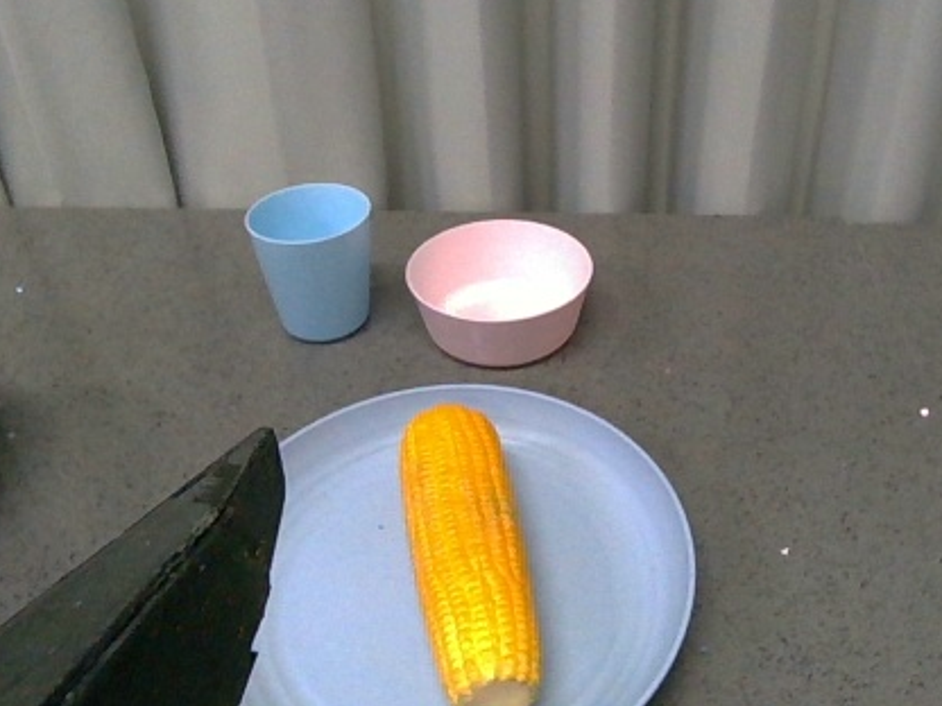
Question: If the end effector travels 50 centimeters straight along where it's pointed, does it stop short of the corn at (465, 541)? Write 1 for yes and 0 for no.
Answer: 0

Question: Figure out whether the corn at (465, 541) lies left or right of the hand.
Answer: Confirmed: left.

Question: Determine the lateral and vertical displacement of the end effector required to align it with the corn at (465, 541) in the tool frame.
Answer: Go 4.9 centimeters to the left and 23.0 centimeters down.

